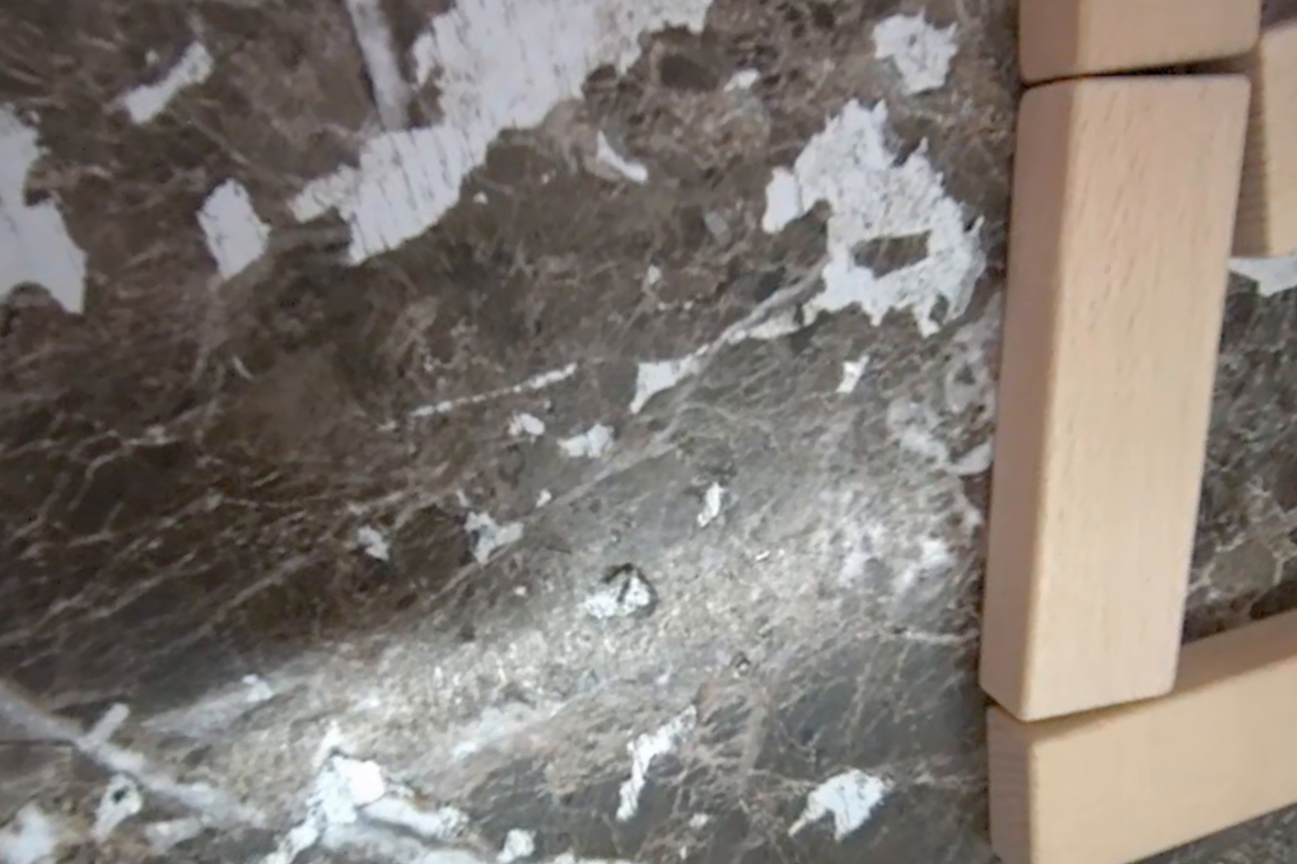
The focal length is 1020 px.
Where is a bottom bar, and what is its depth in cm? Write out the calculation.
Position in the image: (1226, 749)
Edge pixels: (1199, 642), (1255, 817)
Apparent span = sqrt((1255 - 1199)**2 + (817 - 642)**2) = 184 px
True span ~ 3.3 cm
Distance from the camera = focal length * true span / apparent span = 1020 * 3.3 / 184 = 18.3 cm
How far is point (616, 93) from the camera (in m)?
0.133
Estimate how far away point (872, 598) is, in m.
0.167
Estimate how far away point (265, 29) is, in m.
0.121
